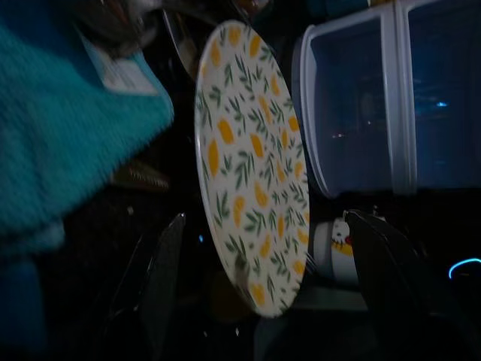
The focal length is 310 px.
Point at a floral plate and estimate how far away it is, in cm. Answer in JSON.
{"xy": [248, 172], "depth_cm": 21.5}
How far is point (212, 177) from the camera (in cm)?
16.4
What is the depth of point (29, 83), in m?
0.09
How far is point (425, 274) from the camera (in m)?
0.07
